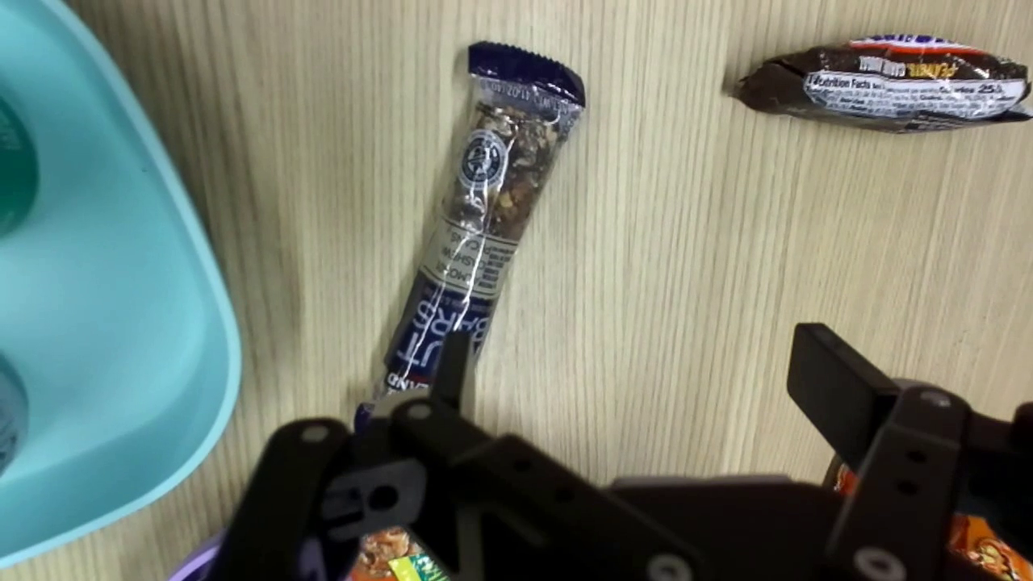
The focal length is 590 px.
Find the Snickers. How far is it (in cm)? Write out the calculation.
Position in the image: (888, 85)
Edges: (879, 36), (884, 131)
Apparent size = √((884 − 879)² + (131 − 36)²) = 95 px
Real size ≈ 3.8 cm
Depth = focal length × real size ÷ apparent size = 590 × 3.8 ÷ 95 = 23.6 cm
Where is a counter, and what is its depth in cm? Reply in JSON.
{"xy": [661, 227], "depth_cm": 25.6}
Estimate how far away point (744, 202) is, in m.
0.26
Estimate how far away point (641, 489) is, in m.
0.10
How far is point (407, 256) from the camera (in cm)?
23.0
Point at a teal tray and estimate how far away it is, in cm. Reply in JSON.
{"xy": [122, 322], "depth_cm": 20.8}
